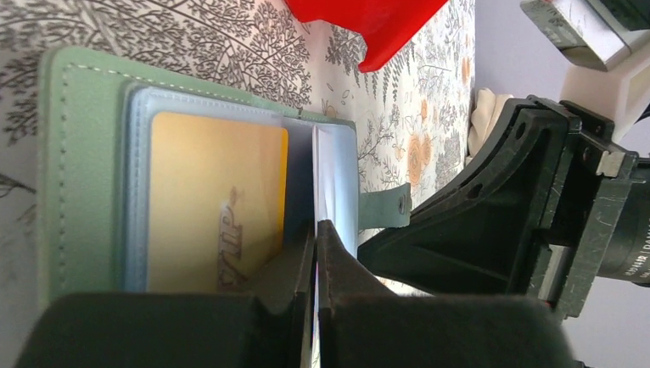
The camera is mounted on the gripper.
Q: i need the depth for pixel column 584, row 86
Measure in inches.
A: 6.4 in
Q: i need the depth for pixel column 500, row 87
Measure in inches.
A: 25.9 in
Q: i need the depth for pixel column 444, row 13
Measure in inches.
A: 16.0 in
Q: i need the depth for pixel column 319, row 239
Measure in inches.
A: 4.7 in
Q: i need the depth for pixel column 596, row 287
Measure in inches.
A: 24.6 in
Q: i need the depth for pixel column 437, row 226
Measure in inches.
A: 7.2 in
